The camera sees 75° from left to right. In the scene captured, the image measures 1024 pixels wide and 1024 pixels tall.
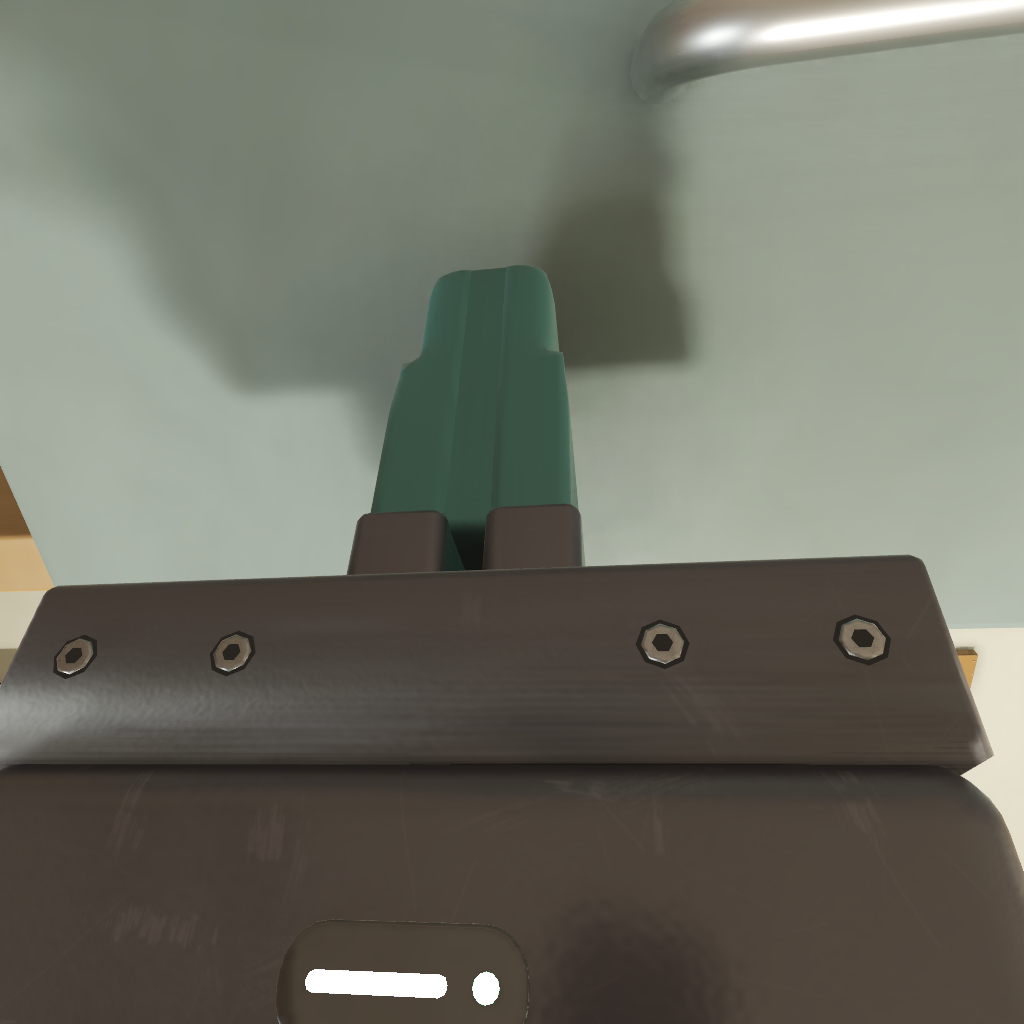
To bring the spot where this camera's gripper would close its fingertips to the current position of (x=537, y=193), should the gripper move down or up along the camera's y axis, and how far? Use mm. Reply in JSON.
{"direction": "up", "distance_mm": 29}

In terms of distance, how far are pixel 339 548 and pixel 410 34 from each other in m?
0.10

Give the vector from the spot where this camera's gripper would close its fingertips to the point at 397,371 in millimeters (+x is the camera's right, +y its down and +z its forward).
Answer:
(-23, 1, 14)

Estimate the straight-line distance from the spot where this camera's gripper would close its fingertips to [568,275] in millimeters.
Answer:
20

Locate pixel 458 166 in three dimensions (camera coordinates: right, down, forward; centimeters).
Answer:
(-1.0, -6.4, 12.4)

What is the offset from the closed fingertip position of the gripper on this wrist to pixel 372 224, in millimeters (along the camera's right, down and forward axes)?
(-26, -25, 2)

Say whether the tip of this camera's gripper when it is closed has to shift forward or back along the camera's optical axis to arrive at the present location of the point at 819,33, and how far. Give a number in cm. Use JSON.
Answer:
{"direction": "back", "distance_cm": 4.5}

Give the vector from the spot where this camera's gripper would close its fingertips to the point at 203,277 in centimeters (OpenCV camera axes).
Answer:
(-6.2, -1.7, 0.9)

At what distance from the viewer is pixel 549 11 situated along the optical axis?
11.2 centimetres

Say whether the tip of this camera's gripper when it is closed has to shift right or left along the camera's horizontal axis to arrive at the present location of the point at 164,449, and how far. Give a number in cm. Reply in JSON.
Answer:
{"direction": "left", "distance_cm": 7.9}

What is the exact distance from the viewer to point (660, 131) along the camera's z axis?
118 mm

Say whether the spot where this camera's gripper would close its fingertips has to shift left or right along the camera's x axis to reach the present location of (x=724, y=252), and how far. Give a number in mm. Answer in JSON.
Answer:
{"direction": "right", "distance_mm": 41}

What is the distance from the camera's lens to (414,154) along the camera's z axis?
123 mm

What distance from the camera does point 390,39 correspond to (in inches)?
4.57

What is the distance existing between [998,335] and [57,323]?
7.52 inches

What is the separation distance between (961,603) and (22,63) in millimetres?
220

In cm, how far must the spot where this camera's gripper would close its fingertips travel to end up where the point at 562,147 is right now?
3.7

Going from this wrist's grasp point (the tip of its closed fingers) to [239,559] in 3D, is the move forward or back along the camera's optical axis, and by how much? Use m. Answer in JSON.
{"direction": "forward", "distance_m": 0.038}

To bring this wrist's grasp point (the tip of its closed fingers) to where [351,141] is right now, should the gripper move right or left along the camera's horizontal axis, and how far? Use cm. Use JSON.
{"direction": "left", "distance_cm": 2.8}

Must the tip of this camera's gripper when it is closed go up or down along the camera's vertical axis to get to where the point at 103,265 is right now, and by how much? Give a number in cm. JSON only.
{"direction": "up", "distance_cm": 2.0}
